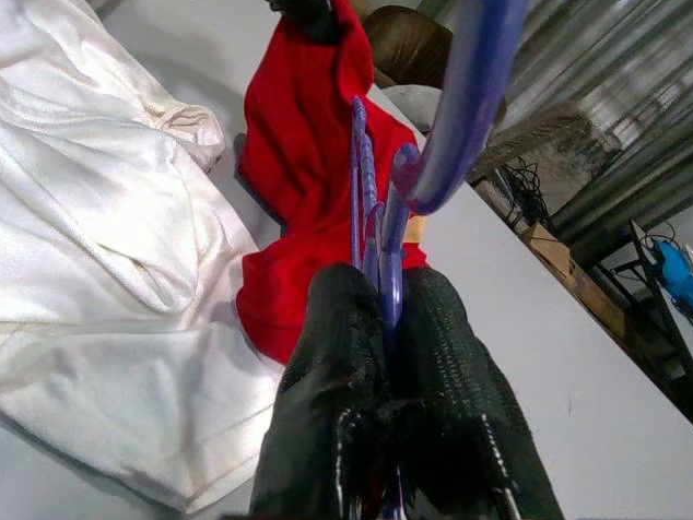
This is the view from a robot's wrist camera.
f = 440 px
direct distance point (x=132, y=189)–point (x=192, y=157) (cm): 7.3
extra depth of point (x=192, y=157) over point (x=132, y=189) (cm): 6.6
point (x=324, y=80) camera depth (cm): 25.8
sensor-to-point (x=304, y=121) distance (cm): 27.3
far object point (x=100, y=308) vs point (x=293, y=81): point (x=293, y=81)
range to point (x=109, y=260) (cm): 16.9
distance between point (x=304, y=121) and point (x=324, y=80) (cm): 2.8
